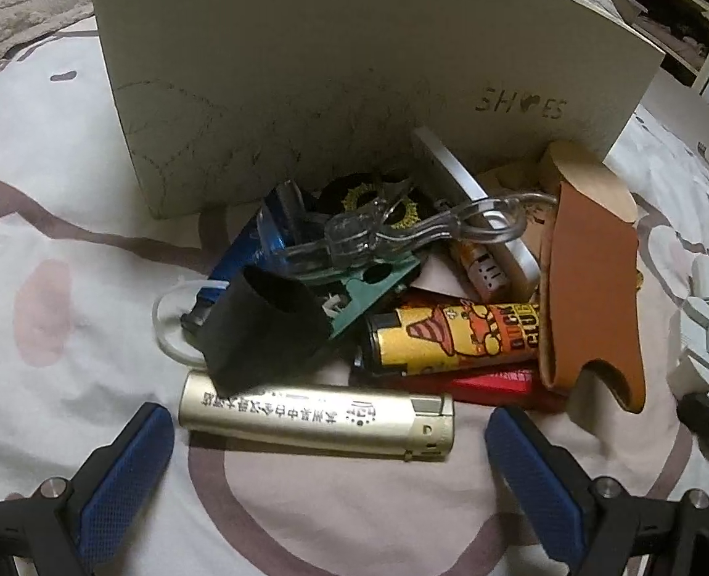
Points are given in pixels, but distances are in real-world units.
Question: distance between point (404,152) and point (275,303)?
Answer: 10.5 cm

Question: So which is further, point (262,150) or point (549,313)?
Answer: point (262,150)

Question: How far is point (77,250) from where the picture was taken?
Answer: 12.2 cm

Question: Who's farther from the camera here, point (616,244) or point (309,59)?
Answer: point (616,244)

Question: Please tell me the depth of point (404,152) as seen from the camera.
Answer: 16.4 cm

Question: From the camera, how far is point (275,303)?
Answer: 9.5 cm

